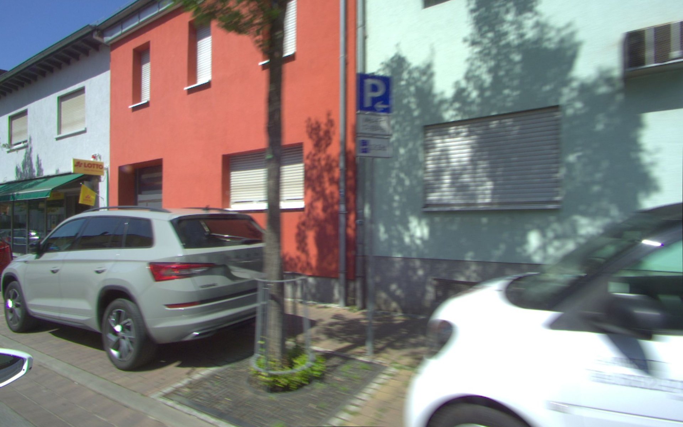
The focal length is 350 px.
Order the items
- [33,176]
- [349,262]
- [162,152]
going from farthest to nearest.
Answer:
[33,176]
[162,152]
[349,262]

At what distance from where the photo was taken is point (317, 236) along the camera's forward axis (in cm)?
643

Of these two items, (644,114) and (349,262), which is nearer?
(644,114)

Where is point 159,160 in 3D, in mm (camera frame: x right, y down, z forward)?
(-5022, -1569, 9612)

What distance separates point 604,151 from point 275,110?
13.2 feet

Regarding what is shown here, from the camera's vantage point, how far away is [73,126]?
12270mm

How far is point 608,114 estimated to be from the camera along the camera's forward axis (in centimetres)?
427

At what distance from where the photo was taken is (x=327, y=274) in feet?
20.5

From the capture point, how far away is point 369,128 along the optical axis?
3.81m

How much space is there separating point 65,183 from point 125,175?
2537mm

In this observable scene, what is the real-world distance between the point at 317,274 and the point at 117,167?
305 inches

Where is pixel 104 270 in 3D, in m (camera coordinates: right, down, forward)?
(-2.47, 0.50, 3.62)

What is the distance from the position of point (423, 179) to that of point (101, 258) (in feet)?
14.3

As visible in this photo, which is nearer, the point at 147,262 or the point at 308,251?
the point at 147,262

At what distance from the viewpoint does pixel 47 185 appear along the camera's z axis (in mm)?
10375

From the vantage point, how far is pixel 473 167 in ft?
16.8

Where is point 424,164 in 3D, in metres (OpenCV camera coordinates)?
(1.29, -0.85, 5.49)

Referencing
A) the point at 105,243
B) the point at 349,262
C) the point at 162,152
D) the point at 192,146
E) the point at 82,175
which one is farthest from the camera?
the point at 82,175

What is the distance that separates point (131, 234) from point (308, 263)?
3.38 meters

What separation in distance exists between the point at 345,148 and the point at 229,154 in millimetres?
3264

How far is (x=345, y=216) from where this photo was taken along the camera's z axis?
601 centimetres

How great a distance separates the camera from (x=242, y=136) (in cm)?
754

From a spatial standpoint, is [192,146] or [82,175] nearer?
[192,146]
